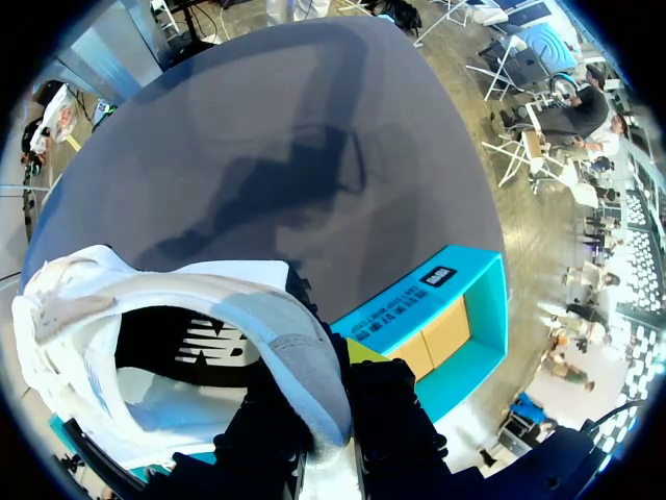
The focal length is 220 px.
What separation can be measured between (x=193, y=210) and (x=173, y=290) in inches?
11.68

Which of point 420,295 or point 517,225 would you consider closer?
point 420,295

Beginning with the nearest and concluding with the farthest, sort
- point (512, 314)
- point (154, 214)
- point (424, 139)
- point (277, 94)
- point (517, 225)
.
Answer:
point (154, 214) → point (277, 94) → point (424, 139) → point (517, 225) → point (512, 314)

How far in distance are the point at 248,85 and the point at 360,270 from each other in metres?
0.410

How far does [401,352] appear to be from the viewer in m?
0.439

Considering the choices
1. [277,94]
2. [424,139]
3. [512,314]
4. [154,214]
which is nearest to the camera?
[154,214]

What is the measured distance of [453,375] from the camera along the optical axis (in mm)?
426

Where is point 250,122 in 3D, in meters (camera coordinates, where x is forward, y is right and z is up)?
(0.311, -0.139, 0.229)

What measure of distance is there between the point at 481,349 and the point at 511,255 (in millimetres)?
1895

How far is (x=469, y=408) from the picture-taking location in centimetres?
193.6

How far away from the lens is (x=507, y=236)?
1.611m

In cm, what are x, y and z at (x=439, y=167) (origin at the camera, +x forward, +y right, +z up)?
(41.5, 23.9, 19.4)

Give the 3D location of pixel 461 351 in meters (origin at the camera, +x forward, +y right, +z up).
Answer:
(0.477, 0.352, -0.260)

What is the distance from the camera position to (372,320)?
344mm

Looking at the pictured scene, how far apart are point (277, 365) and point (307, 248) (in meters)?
0.305

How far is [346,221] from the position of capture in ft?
1.236

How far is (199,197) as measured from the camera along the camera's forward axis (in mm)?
308

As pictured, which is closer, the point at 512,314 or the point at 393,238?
the point at 393,238

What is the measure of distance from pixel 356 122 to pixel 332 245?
237 mm

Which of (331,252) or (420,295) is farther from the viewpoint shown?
(331,252)

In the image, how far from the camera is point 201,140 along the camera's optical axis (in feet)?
0.961

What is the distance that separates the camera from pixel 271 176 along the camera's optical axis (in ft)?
1.100

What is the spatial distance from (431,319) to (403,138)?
0.345 meters
